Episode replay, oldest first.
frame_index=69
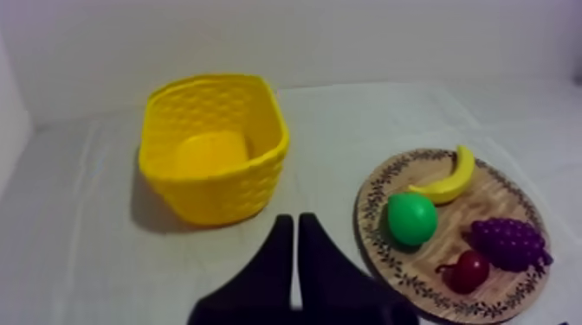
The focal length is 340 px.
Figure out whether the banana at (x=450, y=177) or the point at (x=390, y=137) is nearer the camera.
The banana at (x=450, y=177).

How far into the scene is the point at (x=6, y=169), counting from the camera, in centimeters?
48.8 centimeters.

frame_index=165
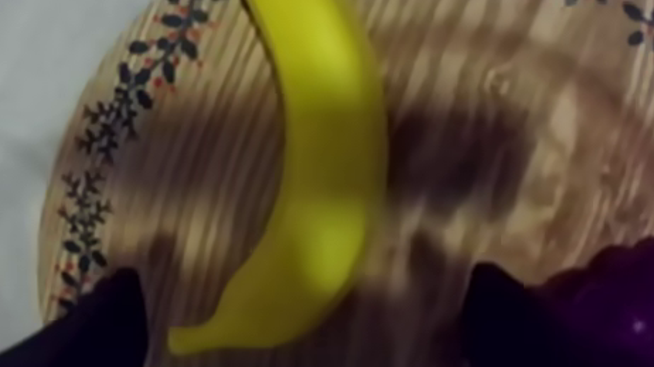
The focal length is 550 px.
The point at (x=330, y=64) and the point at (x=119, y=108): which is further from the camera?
The point at (x=119, y=108).

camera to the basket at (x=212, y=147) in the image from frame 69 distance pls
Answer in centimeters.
55.2 centimeters.

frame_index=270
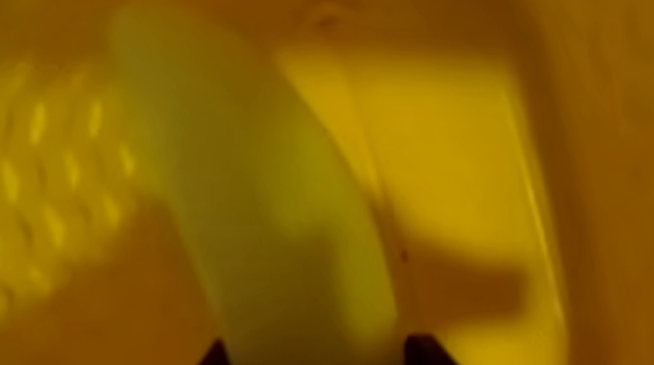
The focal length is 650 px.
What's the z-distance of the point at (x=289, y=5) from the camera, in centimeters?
20.2 centimeters.

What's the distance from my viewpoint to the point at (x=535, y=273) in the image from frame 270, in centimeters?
20.2 centimeters.

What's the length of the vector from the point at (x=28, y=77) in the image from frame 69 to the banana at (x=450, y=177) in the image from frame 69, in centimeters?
83.2 centimeters.

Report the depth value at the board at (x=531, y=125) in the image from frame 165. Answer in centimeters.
19.7 centimeters.

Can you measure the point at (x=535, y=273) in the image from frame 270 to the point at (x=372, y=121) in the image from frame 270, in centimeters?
7.2 centimeters.

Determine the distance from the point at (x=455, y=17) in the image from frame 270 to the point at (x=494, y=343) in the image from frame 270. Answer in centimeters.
10.6 centimeters.

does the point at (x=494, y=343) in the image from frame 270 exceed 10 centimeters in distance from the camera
Yes.

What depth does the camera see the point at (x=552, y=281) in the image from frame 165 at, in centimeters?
19.9 centimeters.

